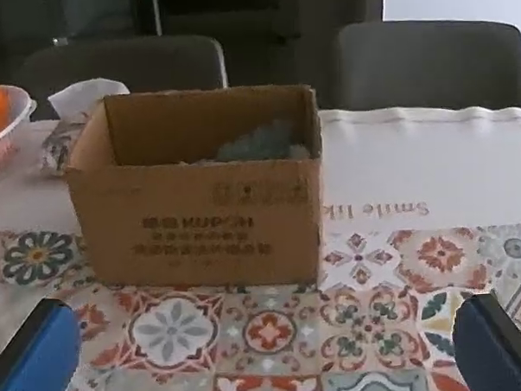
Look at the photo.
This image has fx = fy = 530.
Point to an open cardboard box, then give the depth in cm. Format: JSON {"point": [200, 206], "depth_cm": 47}
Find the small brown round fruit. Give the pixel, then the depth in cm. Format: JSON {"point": null, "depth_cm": null}
